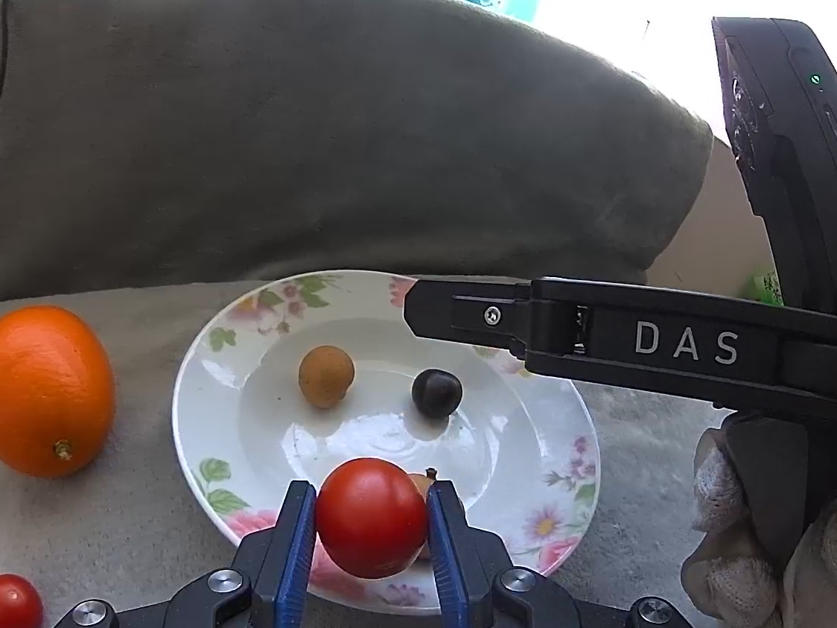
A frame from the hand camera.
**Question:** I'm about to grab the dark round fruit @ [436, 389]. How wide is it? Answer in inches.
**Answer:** Around 0.9 in, I'd say.

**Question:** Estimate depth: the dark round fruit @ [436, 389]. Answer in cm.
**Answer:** Estimated at 20.6 cm.

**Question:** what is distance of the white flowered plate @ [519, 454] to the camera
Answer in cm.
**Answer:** 19.7 cm or so.

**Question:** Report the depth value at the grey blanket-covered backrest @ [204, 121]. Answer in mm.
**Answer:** Approximately 211 mm.

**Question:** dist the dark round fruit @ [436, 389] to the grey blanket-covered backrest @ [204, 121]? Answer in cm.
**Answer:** Looks like 19.0 cm.

